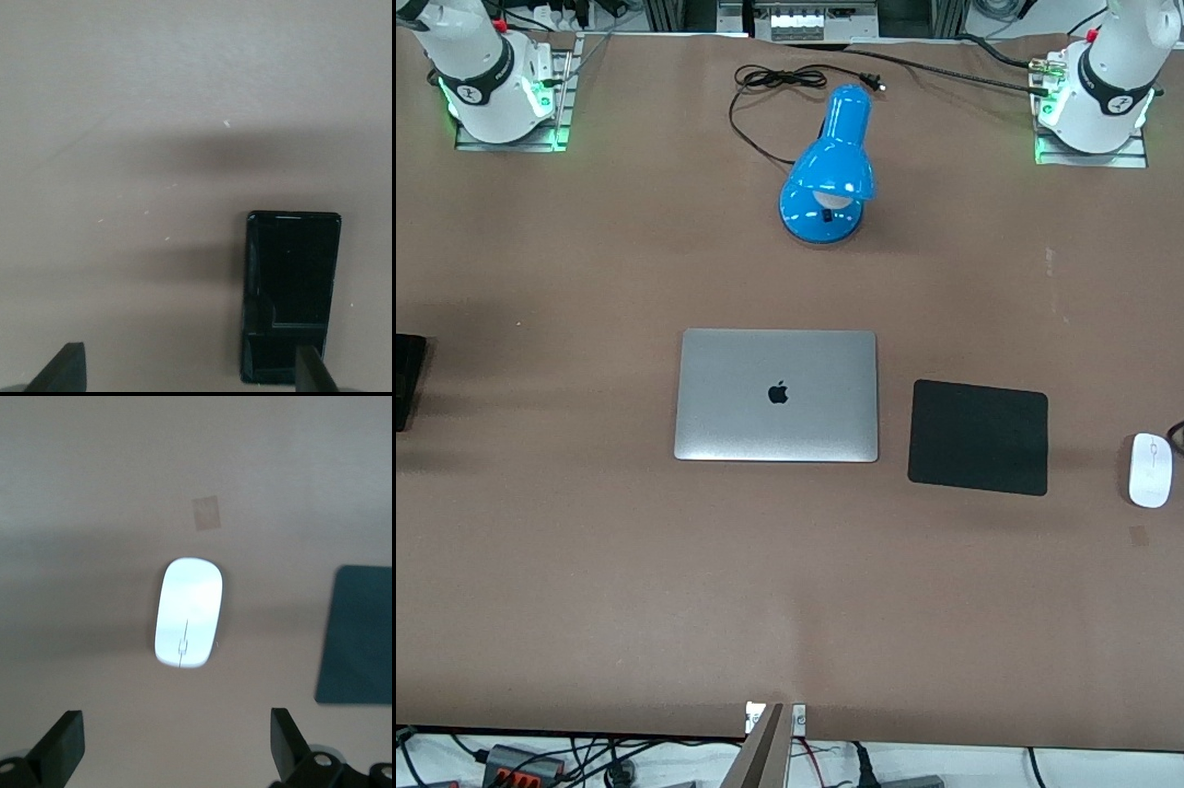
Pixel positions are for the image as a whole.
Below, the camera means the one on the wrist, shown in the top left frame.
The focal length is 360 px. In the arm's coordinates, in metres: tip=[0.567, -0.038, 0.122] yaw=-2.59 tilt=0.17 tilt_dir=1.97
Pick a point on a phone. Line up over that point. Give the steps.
Phone: at (291, 288)
Where the gripper would land: (206, 251)
Gap right in the picture ≈ 0.067 m
Gap up in the picture ≈ -0.026 m
Picture right, in the arm's axes = (cos(yaw), sin(yaw)) = (cos(-2.59), sin(-2.59)) = (-0.852, -0.524)
Picture up, in the arm's axes = (-sin(yaw), cos(yaw)) = (0.524, -0.852)
Move = gap right × picture right + gap up × picture up = 0.067 × (-0.852, -0.524) + (-0.026) × (0.524, -0.852) = (-0.071, -0.013) m
New position = tip + move = (0.567, -0.038) + (-0.071, -0.013) = (0.496, -0.051) m
Length of the move = √((-0.071)² + (-0.013)²) = 0.072 m
Lined up before the move (within 0.02 m)? 0.072 ≥ 0.02, so no
